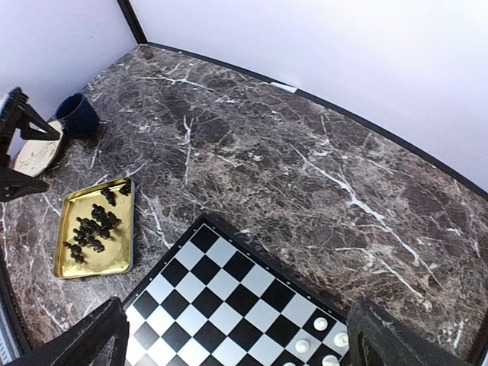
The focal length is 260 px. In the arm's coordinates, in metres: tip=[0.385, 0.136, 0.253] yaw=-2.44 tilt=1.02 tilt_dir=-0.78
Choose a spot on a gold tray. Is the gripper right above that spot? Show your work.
Gold tray: at (116, 259)
Spot straight below the gripper: (268, 326)
Error right in the picture ≈ -0.239 m
Error up in the picture ≈ 0.096 m
Picture right, in the arm's axes = (cos(yaw), sin(yaw)) = (cos(-2.44), sin(-2.44)) = (-0.764, -0.645)
Picture up, in the arm's axes = (-sin(yaw), cos(yaw)) = (0.645, -0.764)
Move = error right × picture right + error up × picture up = -0.239 × (-0.764, -0.645) + 0.096 × (0.645, -0.764) = (0.245, 0.081) m
New position = tip + move = (0.385, 0.136) + (0.245, 0.081) = (0.630, 0.217) m
Length of the move = √(0.245² + 0.081²) = 0.258 m
Lined up (within 0.02 m)? 0.258 ≥ 0.02, so no
